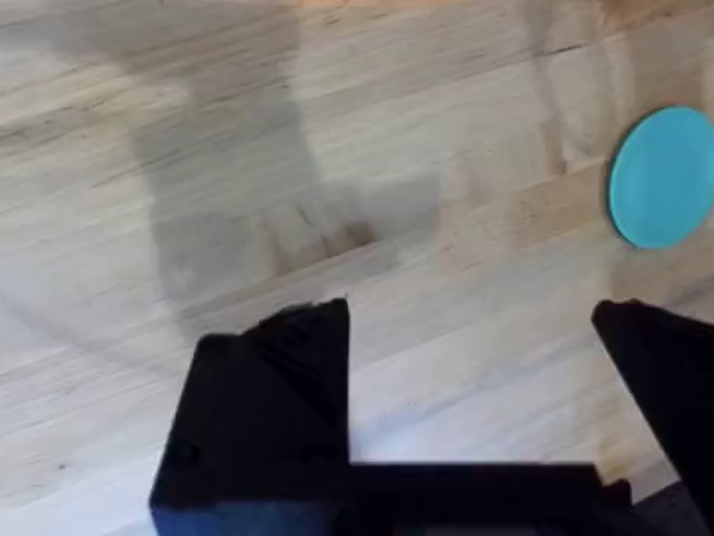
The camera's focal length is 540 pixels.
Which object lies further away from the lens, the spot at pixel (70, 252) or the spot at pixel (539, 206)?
The spot at pixel (539, 206)
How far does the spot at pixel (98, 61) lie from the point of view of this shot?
308 millimeters
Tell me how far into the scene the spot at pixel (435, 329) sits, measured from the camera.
426 millimeters
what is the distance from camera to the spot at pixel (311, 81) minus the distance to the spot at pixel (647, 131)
-87 millimeters
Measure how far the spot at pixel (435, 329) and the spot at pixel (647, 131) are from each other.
231 millimeters
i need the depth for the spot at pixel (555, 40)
396 millimeters
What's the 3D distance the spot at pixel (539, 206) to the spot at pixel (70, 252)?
335 millimeters
